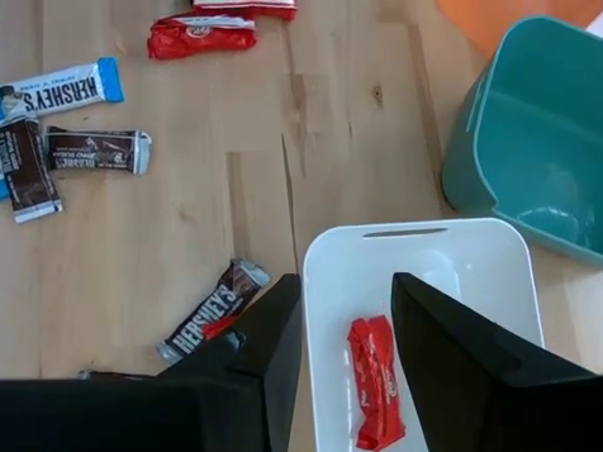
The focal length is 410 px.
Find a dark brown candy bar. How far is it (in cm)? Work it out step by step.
Location: (242, 280)
Edge pixels: (168, 363), (256, 265)
Size in pixels = sqrt((256 - 168)^2 + (363 - 265)^2) = 132 px
Actual size ≈ 8.7 cm
Distance = focal length * actual size / size in pixels = 410 * 8.7 / 132 = 27.0 cm
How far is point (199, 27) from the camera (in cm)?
31.3
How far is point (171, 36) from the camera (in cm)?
30.7
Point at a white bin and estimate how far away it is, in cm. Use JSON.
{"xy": [465, 255], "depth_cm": 30.3}
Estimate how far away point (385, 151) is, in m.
0.334
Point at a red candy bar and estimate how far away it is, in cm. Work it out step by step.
Location: (380, 432)
Edge pixels: (357, 387), (396, 383)
Size in pixels = sqrt((396 - 357)^2 + (387 - 383)^2) = 39 px
Actual size ≈ 2.7 cm
Distance = focal length * actual size / size in pixels = 410 * 2.7 / 39 = 28.4 cm
